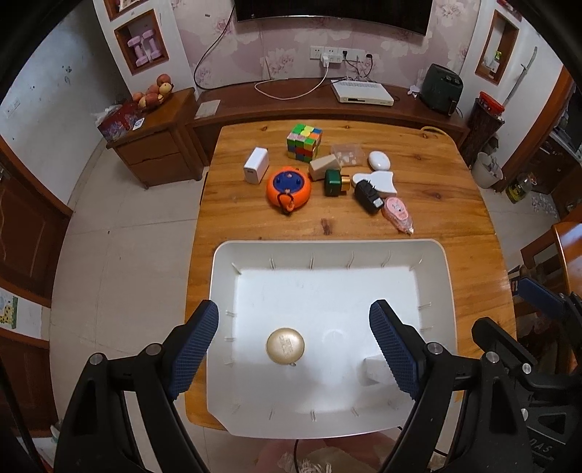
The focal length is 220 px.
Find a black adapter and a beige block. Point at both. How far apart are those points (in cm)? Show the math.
Black adapter: at (368, 195), depth ≈ 35.8 cm
Beige block: at (324, 166), depth ≈ 38.3 cm
Offset in the image plane ≈ 9.2 cm
Depth offset = 38.3 - 35.8 = 2.5 cm
Straight-line distance = √(offset in the image plane² + depth offset²) = √(9.2² + 2.5²) = 9.5 cm
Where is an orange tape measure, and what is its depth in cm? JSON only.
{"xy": [288, 186], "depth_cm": 36.6}
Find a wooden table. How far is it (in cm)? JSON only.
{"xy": [455, 203], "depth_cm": 39.1}
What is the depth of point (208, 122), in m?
1.01
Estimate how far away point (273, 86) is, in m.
1.09
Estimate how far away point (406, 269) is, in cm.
33.6
